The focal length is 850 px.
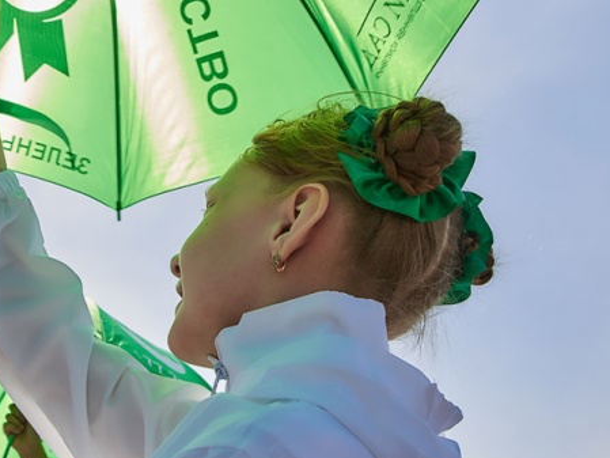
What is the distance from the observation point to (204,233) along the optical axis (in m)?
1.49

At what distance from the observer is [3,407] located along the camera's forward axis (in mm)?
6253

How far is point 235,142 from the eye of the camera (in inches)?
126

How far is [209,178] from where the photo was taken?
3.31 metres

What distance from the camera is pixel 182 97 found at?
3174 mm

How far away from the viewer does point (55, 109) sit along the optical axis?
3.21 m

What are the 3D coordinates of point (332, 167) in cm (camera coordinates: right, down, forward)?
(5, -11, 148)

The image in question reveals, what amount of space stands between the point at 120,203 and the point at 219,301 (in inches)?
81.9

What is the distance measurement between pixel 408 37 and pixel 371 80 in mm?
197

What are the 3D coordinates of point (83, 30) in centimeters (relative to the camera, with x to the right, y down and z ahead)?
(-83, -75, 311)

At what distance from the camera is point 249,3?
120 inches

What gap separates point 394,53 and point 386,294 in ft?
5.61

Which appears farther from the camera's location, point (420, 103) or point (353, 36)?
point (353, 36)

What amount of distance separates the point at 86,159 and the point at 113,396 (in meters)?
1.71

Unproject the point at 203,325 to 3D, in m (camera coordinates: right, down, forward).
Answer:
(-0.17, 0.16, 1.45)

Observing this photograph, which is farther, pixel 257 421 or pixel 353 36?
pixel 353 36

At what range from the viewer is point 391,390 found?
109 cm

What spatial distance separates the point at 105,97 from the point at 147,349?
2.09 meters

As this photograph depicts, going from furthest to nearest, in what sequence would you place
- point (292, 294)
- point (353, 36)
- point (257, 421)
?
point (353, 36) > point (292, 294) > point (257, 421)

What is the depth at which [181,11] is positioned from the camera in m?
3.07

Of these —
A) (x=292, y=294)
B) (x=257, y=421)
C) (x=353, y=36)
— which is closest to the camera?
(x=257, y=421)

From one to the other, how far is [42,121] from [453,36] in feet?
5.16
